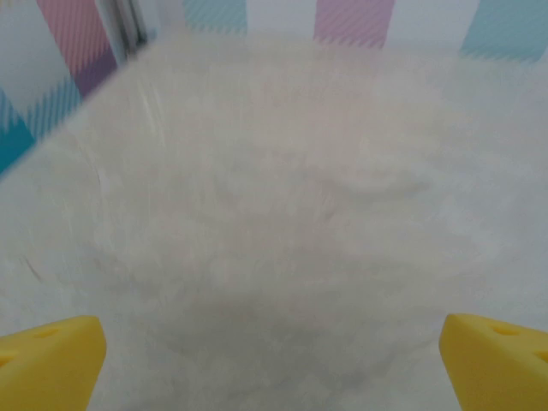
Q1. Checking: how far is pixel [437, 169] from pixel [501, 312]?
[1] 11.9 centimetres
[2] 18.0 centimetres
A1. [1] 11.9 centimetres

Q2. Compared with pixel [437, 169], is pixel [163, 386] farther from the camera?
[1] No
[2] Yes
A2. [1] No

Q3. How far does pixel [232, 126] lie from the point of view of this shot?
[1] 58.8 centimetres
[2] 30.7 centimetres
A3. [2] 30.7 centimetres

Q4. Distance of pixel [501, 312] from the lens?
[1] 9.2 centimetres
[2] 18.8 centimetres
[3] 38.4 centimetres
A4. [2] 18.8 centimetres

